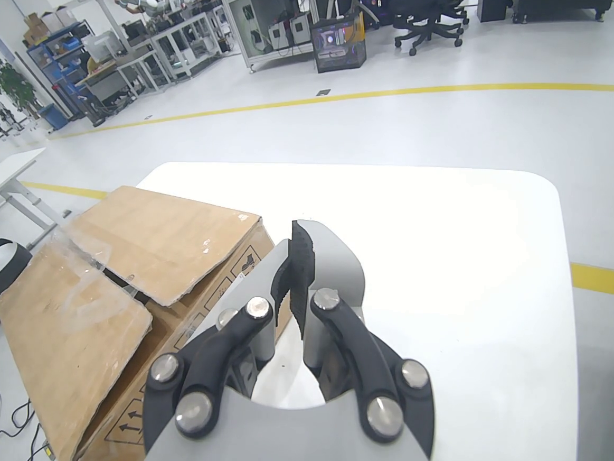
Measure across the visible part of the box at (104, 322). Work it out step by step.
True span ≈ 24.9 cm
Edges: (42, 426), (181, 198)
Span in the image = √((181 − 42)² + (426 − 198)²) = 267 px
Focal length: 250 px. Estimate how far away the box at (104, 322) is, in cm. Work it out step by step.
Distance = focal length × true span / span in the image = 250 × 24.9 / 267 = 23.3 cm
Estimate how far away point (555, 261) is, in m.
0.283
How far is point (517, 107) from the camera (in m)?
1.408
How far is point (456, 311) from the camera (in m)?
0.290
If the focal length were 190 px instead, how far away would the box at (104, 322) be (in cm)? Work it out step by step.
Distance = focal length × true span / span in the image = 190 × 24.9 / 267 = 17.7 cm
